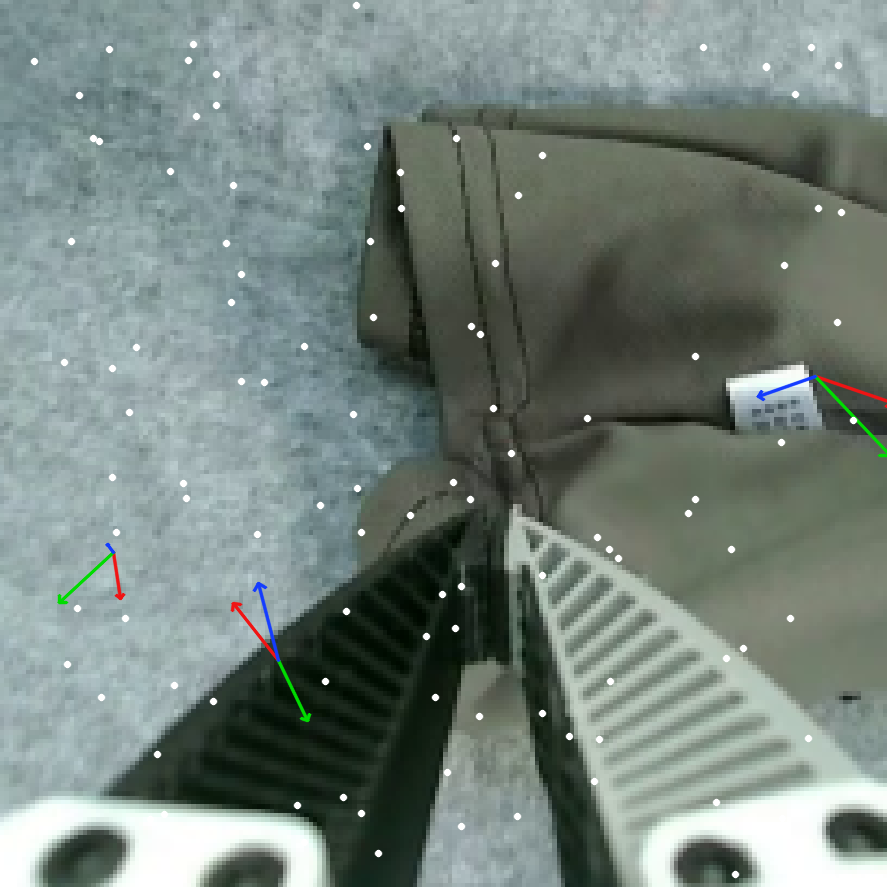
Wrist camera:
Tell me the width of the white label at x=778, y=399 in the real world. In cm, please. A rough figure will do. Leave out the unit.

2

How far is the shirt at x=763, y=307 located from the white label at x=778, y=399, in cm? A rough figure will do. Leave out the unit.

2

